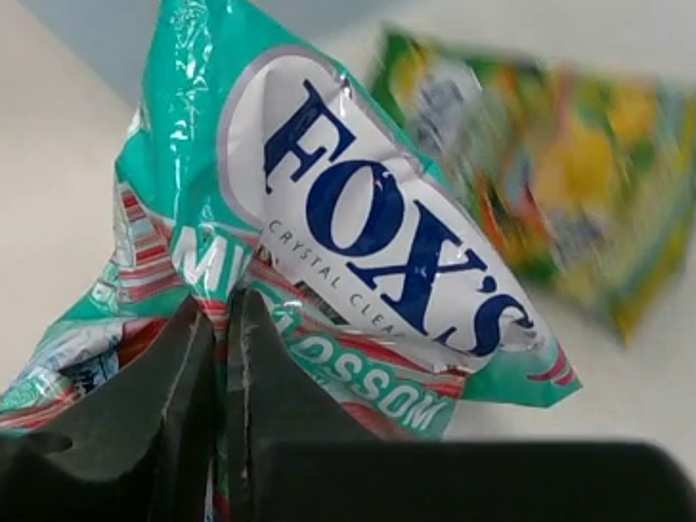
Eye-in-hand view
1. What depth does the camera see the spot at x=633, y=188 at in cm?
The spot at x=633, y=188 has a depth from the camera of 35.5 cm.
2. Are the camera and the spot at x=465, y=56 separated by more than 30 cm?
Yes
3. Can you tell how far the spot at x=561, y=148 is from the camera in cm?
Along the camera's viewing axis, the spot at x=561, y=148 is 36.3 cm out.
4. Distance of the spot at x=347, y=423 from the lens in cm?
The picture puts the spot at x=347, y=423 at a depth of 8.4 cm.
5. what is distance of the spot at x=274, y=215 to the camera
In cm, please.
Along the camera's viewing axis, the spot at x=274, y=215 is 14.2 cm out.
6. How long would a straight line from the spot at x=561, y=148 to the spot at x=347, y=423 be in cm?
The distance of the spot at x=561, y=148 from the spot at x=347, y=423 is about 30.4 cm.
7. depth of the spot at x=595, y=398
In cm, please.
From the viewpoint of this photo, the spot at x=595, y=398 is 36.7 cm away.
